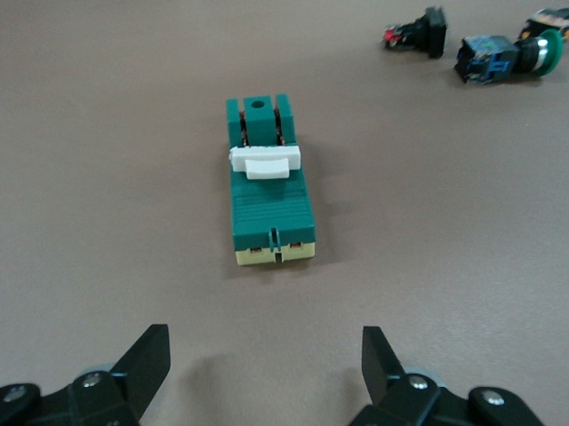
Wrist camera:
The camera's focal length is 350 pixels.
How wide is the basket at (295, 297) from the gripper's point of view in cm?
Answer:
no basket visible
